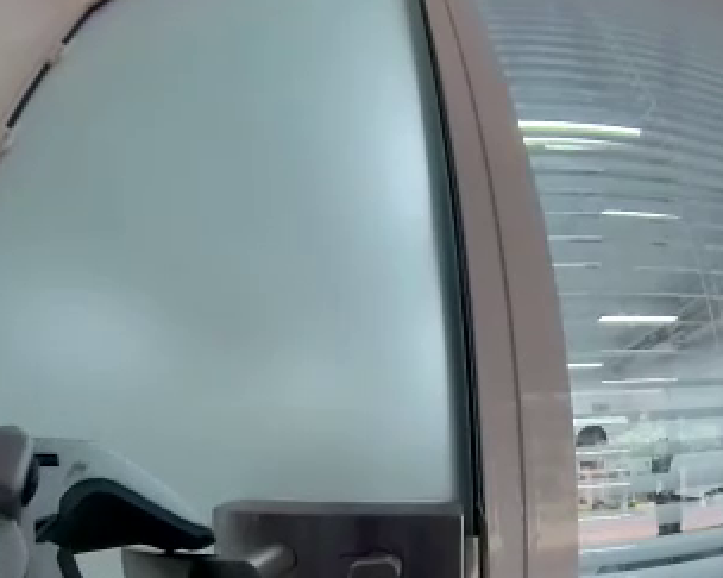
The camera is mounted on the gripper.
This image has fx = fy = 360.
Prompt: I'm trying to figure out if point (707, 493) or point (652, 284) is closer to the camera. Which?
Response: Point (707, 493).

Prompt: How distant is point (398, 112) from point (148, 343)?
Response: 0.315m.

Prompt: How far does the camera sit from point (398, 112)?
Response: 0.357m.

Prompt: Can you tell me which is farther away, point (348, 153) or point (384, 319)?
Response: Point (348, 153).

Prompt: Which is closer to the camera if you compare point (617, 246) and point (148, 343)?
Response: Point (617, 246).

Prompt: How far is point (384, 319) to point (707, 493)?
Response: 0.274m.

